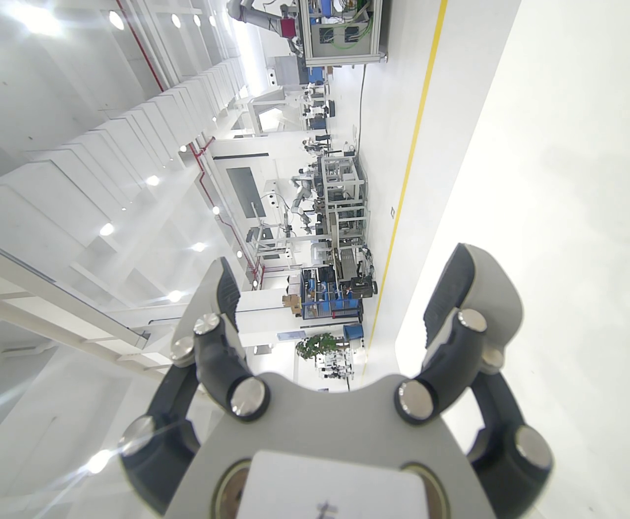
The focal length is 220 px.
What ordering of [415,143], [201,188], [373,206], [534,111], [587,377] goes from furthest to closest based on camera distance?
1. [201,188]
2. [373,206]
3. [415,143]
4. [534,111]
5. [587,377]

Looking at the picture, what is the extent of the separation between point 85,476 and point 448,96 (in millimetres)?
7114

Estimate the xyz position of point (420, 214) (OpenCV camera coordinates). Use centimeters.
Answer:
(81.0, -26.7, 205.9)

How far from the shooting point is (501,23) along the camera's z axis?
3.439 feet

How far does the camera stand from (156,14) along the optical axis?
408.9 centimetres

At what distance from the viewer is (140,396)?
15.768ft

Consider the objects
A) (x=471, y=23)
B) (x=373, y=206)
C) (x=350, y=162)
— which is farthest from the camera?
(x=350, y=162)

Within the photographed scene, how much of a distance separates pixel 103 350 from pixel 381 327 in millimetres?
5245

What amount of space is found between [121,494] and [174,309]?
126.92 inches

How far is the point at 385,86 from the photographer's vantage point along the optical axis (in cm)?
263.6

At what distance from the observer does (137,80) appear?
13.848 ft

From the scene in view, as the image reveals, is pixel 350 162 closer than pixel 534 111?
No

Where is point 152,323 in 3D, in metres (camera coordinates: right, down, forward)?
(-4.204, 1.877, 5.084)

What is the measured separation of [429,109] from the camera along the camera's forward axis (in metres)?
1.732

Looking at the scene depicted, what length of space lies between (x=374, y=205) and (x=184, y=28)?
5.809m

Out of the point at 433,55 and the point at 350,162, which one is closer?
the point at 433,55

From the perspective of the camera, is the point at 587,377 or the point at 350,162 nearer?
the point at 587,377

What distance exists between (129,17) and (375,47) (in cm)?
468.6

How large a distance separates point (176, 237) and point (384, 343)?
544.1 cm

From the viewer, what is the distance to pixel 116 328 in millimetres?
4053

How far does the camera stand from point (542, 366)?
0.268 meters

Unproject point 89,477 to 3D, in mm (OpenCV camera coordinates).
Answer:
(-4013, 3861, 3501)

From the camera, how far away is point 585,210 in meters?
0.216
